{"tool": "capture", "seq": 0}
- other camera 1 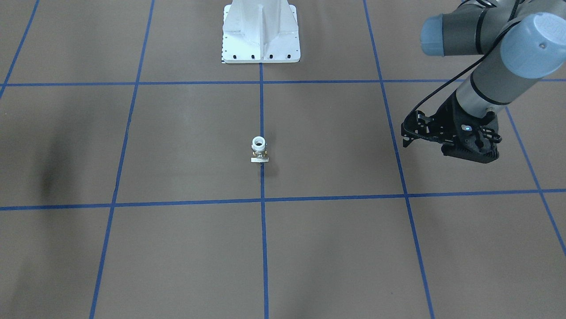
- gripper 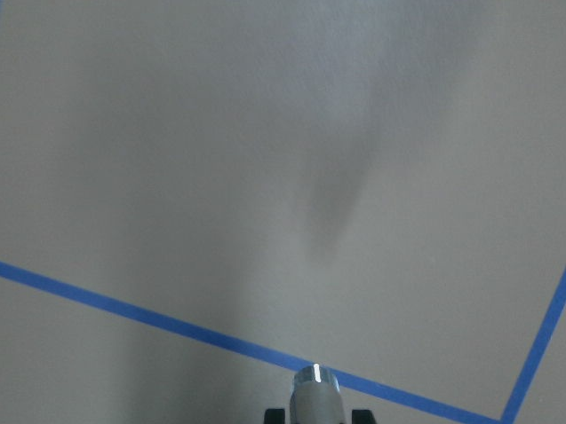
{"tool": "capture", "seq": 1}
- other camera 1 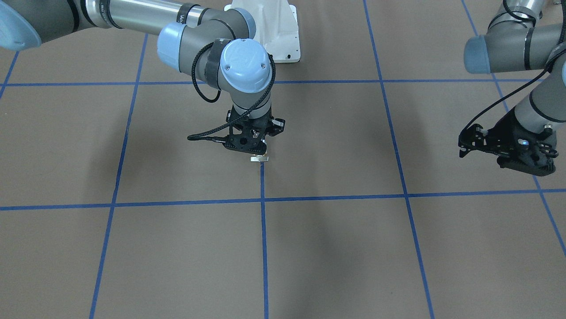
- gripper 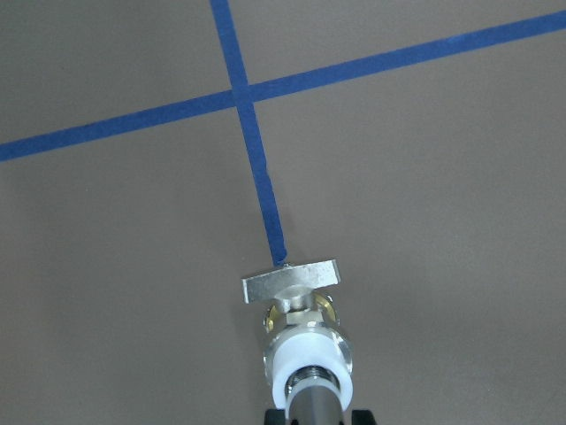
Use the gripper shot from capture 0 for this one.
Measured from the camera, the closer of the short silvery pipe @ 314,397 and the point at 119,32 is the short silvery pipe @ 314,397.
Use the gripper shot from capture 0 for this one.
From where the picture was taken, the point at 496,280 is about 29.4 cm away.
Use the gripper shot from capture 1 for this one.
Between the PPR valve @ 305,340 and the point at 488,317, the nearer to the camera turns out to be the PPR valve @ 305,340.
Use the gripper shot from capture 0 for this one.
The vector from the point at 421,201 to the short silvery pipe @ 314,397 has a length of 16.9 cm.
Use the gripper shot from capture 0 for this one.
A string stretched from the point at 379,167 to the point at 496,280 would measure 11.9 cm.
